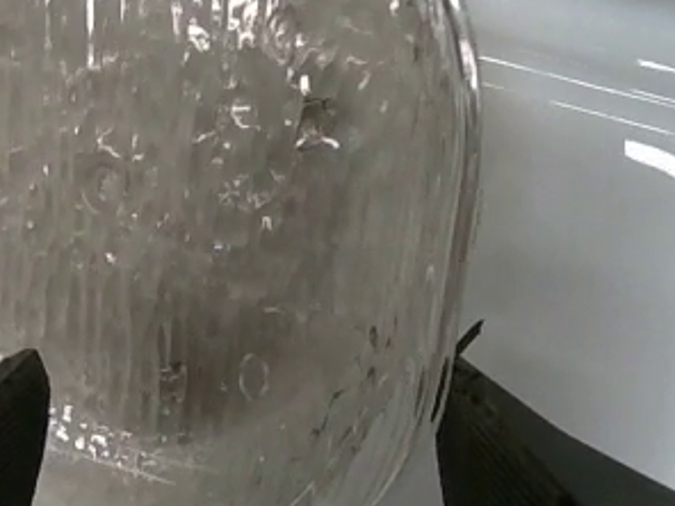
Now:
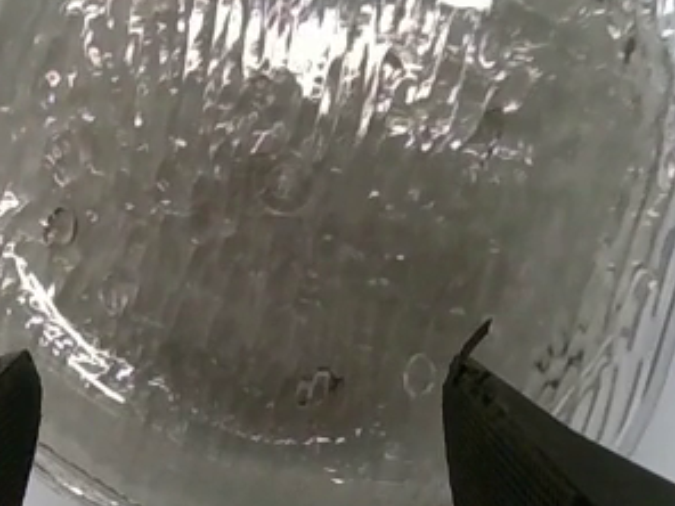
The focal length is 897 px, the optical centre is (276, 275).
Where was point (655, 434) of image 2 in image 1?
hidden
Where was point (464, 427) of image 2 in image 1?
on the gripper
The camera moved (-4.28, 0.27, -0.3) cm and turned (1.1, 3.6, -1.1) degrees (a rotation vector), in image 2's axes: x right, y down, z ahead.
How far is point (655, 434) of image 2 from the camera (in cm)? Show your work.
Match in image 1: hidden, so can't triangulate
Depth ≈ 18.4 cm
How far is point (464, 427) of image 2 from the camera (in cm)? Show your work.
Match in image 1: it moves with the camera, so can't triangulate
Depth ≈ 13.2 cm
